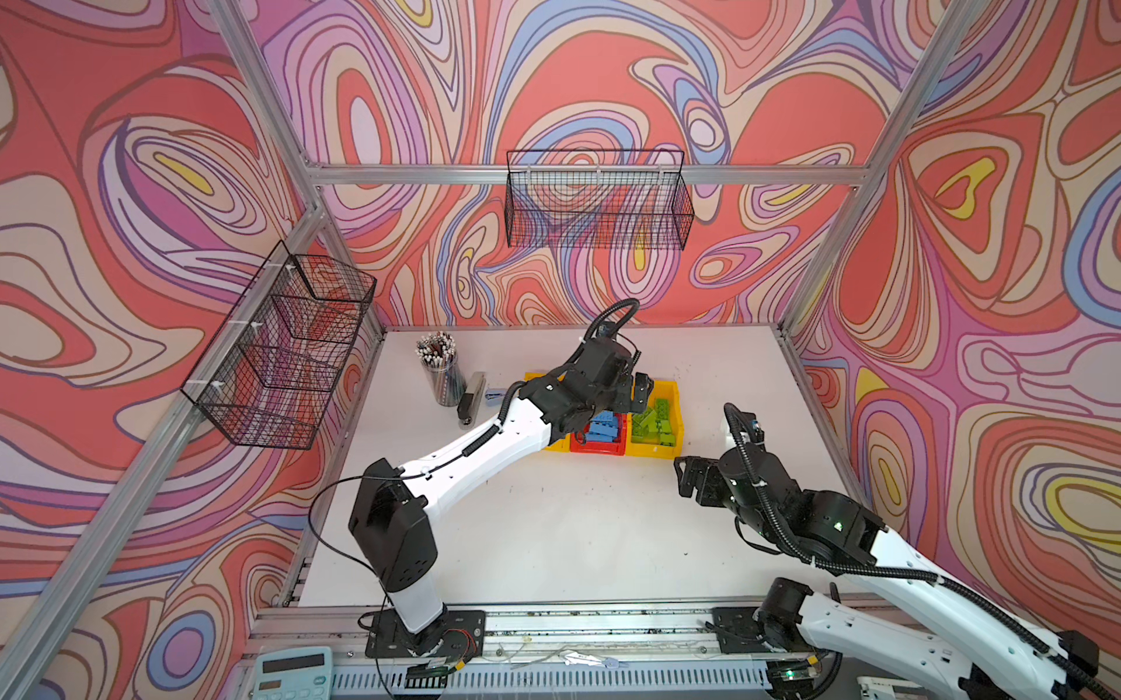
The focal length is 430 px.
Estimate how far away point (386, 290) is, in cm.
118.8
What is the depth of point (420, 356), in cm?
93.7
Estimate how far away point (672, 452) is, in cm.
94.5
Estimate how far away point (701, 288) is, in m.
1.20
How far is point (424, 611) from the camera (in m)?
0.61
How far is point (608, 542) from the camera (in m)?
0.85
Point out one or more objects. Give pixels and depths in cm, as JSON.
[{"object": "green long brick", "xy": [662, 406], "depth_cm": 104.1}, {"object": "grey stapler", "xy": [467, 406], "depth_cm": 100.4}, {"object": "calculator", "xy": [303, 673], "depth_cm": 68.9}, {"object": "cup of pencils", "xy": [437, 353], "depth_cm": 94.0}]
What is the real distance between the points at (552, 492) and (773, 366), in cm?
71.2
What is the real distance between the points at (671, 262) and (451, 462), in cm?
87.4
